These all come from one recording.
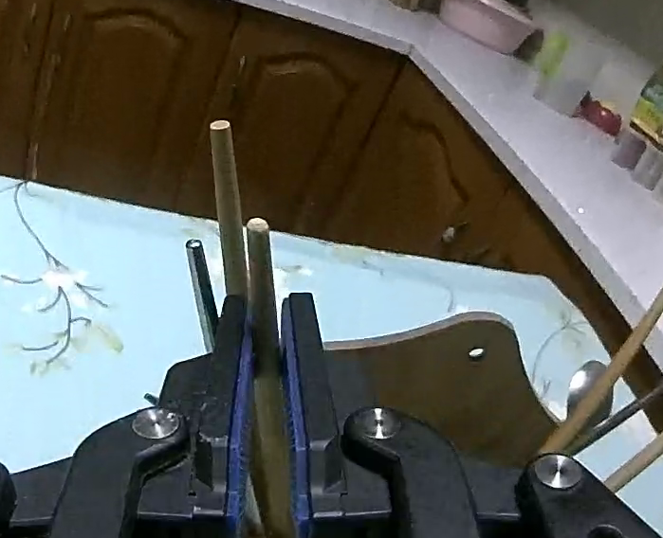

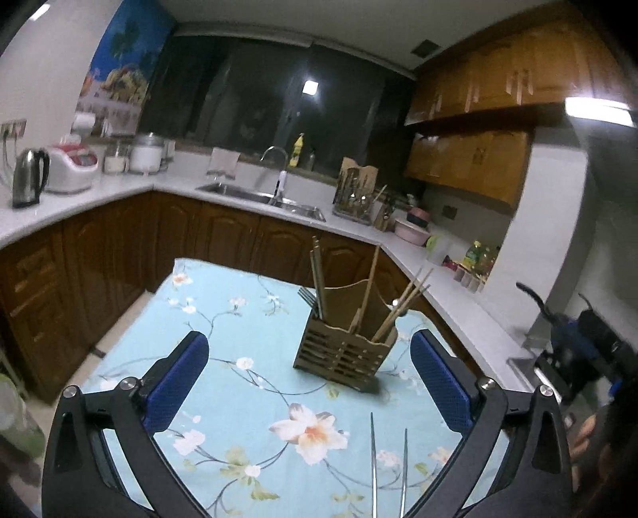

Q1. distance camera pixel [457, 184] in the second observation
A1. 1152 mm.

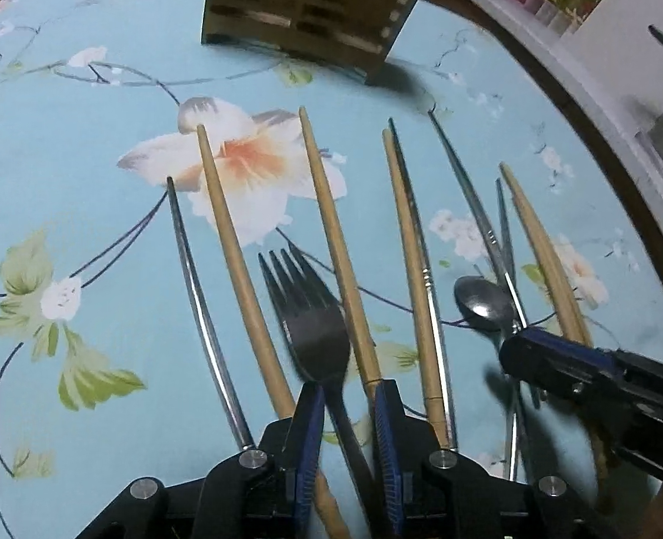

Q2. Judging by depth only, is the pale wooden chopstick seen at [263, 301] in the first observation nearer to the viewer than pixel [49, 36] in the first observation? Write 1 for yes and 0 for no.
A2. 1

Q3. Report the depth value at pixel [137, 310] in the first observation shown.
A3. 379 mm.

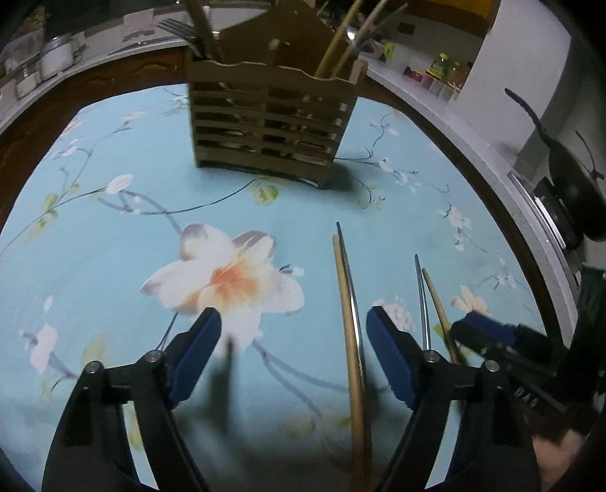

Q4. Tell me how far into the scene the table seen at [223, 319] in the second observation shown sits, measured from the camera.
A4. 481 mm.

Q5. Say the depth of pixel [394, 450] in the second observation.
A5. 285 mm.

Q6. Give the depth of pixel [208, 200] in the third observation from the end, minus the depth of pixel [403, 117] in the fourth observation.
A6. 802 mm.

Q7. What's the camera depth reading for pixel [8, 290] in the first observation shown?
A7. 336 mm.

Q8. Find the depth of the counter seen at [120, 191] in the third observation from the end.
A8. 915 mm.

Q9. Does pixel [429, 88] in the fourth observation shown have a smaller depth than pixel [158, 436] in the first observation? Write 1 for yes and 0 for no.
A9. 0

